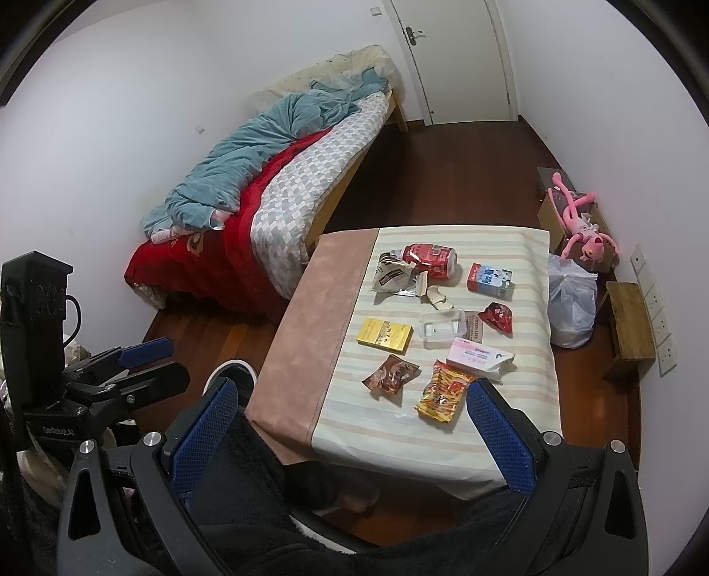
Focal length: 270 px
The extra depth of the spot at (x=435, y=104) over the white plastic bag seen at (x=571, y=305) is 49.3 in.
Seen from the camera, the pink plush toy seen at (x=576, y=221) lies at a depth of 30.9 in.
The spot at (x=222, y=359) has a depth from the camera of 51.2 in.
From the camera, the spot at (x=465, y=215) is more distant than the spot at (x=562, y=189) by 17.3 in.
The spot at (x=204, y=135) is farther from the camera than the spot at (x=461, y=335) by 56.9 in.
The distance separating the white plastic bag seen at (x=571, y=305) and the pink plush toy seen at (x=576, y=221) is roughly 14.1 in.
